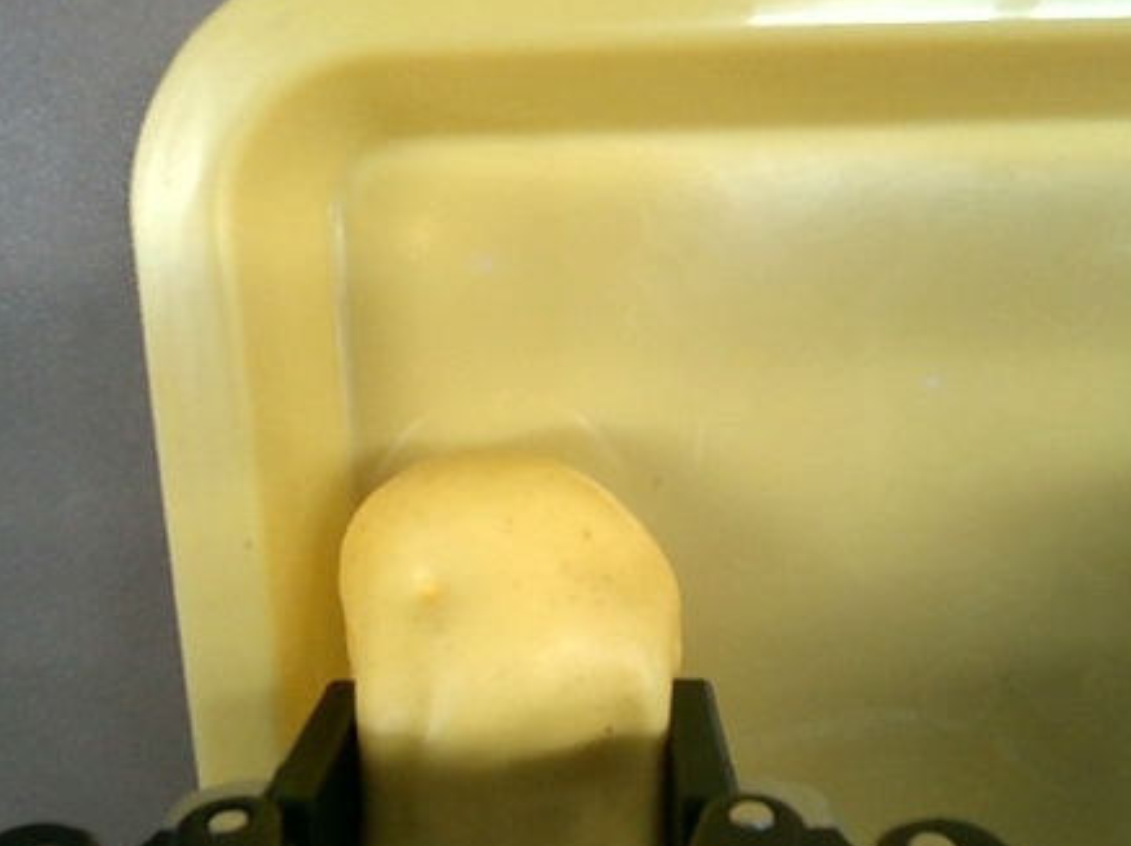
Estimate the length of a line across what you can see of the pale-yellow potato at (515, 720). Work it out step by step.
Physical size ≈ 4.5 cm
Endpoints: (360, 732), (672, 709)
Size in the image = √((672 − 360)² + (732 − 709)²) = 313 px
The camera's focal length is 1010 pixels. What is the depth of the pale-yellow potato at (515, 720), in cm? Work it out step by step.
Depth = focal length × physical size ÷ size in the image = 1010 × 4.5 ÷ 313 = 14.5 cm
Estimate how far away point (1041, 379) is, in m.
0.190
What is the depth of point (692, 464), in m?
0.190
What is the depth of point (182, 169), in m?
0.154
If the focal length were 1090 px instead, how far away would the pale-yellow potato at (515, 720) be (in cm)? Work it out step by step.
Depth = focal length × physical size ÷ size in the image = 1090 × 4.5 ÷ 313 = 15.7 cm
